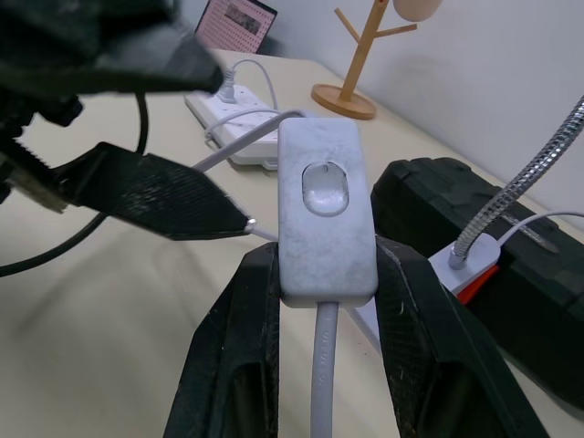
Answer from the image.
From the lens, the switch near column 325, row 204 is about 0.093m away.
The vector from pixel column 320, row 104 to the switch near column 325, row 204 has a length of 0.601m.
Of pixel column 578, row 262 and pixel column 320, row 104, the one sitting further away is pixel column 320, row 104.
As the crow flies, pixel column 578, row 262 to pixel column 469, row 354 is 0.294m.
Of pixel column 135, row 330 and pixel column 296, row 183, the one farther from the camera is pixel column 135, row 330.
Looking at pixel column 469, row 354 and pixel column 338, row 237, the one further back is pixel column 338, row 237.
The image puts pixel column 533, row 173 at a depth of 0.194m.
